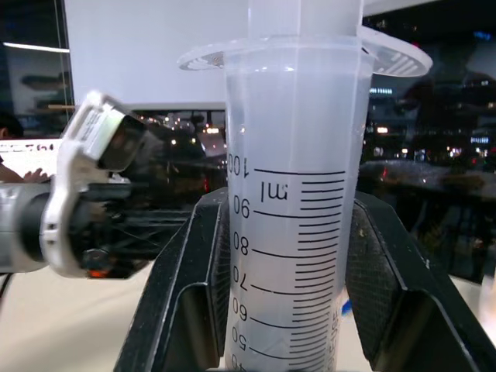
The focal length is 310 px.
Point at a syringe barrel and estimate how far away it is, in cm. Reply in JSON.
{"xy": [298, 92], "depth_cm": 6.3}
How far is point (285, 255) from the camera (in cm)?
7.0
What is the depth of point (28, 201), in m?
0.20
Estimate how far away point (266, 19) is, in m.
0.07
